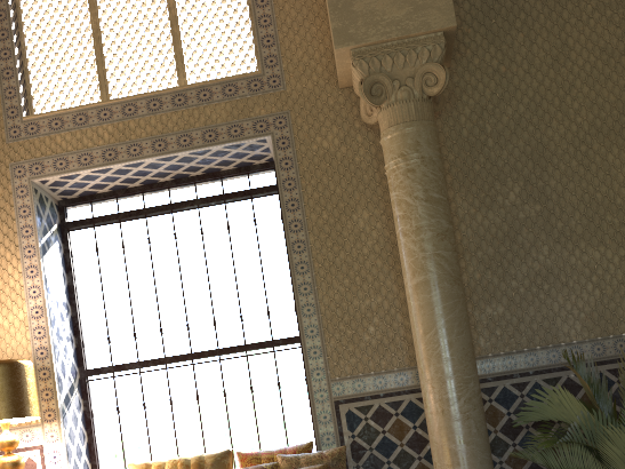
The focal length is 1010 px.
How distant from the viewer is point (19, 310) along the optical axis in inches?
445

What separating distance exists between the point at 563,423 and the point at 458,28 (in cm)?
448

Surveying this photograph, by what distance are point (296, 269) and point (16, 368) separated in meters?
3.20

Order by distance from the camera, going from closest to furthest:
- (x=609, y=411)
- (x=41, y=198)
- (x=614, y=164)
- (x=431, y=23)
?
(x=609, y=411) → (x=431, y=23) → (x=614, y=164) → (x=41, y=198)

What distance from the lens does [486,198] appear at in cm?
1119

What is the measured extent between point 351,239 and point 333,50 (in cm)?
214

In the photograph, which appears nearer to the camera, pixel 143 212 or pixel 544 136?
pixel 544 136

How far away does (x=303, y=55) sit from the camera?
460 inches

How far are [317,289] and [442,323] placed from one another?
1668 mm

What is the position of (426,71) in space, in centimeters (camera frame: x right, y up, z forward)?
(112, 160, 1050)

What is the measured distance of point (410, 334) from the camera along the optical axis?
10928mm

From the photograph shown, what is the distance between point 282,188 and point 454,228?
1.92 meters

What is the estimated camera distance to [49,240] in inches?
468

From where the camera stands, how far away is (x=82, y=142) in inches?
459

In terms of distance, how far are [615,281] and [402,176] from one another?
256cm

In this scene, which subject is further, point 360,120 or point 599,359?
point 360,120

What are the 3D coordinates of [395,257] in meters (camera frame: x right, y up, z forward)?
(0.90, -0.26, 11.12)

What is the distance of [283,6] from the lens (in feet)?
38.8

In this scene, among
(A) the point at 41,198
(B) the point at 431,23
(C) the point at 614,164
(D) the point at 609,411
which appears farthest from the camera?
(A) the point at 41,198

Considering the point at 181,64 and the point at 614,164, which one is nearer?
the point at 614,164

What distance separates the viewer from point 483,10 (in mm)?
11635

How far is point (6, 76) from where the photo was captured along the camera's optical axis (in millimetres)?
11902

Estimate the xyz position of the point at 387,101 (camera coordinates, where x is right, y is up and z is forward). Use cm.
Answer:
(75, 133, 1059)
